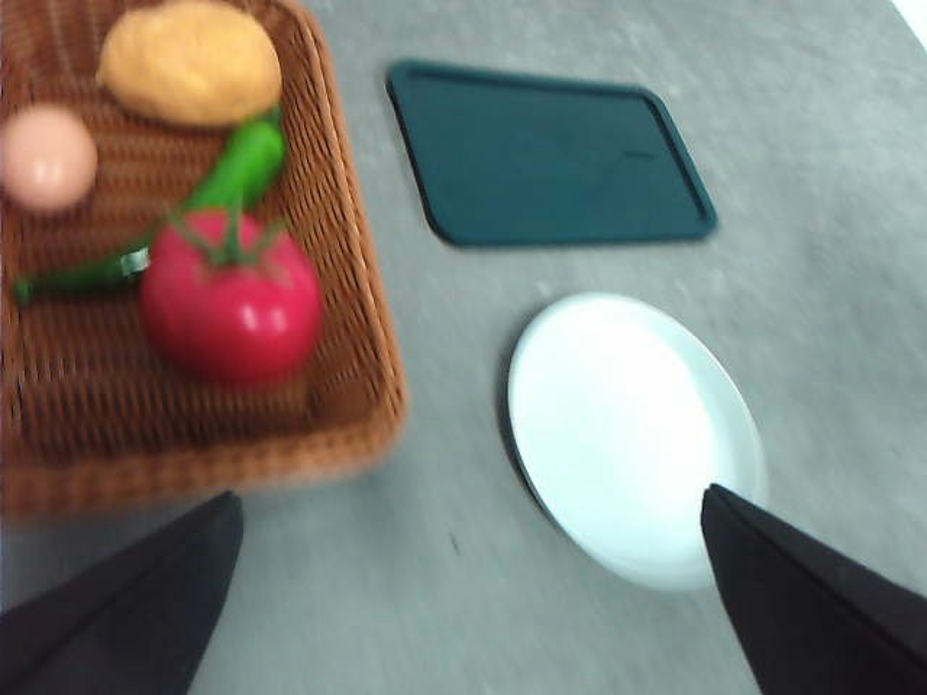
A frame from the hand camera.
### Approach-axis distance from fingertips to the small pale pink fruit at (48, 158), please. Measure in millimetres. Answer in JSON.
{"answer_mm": 215}

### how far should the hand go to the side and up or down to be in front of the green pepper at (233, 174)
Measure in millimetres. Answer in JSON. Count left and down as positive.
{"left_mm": 129, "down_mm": -35}

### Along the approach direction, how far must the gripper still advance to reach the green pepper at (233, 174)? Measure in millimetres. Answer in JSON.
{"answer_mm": 257}

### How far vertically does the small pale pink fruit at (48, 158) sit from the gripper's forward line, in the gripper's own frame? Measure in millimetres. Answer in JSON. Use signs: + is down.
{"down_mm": -46}

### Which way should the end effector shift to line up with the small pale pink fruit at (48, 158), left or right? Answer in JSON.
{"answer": "left"}

